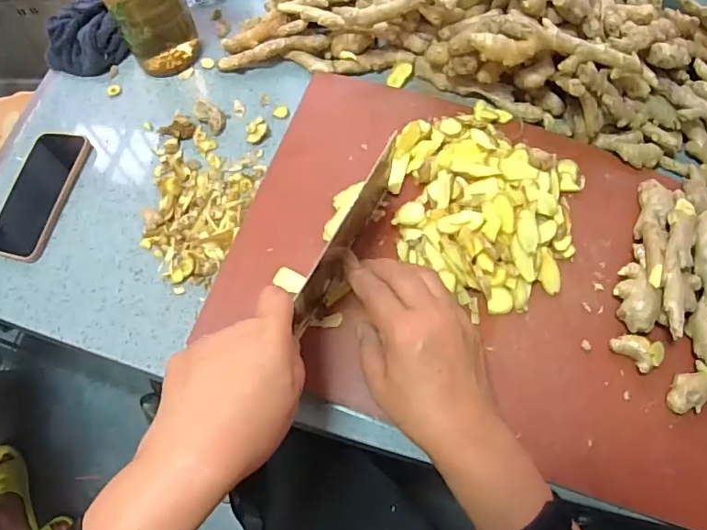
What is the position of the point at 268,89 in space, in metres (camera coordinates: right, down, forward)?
(-0.081, -0.180, 0.551)

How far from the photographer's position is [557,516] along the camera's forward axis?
1.086 ft

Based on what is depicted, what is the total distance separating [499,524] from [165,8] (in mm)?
548

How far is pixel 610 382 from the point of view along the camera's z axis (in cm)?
40.5

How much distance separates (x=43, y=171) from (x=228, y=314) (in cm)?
27.9

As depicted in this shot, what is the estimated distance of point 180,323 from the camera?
453 mm

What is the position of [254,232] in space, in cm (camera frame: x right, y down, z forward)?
(-8.4, -2.8, 47.4)

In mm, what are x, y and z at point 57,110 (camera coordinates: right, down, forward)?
(-330, -187, 565)

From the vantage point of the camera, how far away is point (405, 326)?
14.16 inches

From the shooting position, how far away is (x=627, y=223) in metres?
0.46

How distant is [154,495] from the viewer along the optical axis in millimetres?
249

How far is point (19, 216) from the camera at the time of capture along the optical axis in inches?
19.65

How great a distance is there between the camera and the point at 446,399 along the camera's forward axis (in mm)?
350

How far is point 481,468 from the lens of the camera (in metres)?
0.34
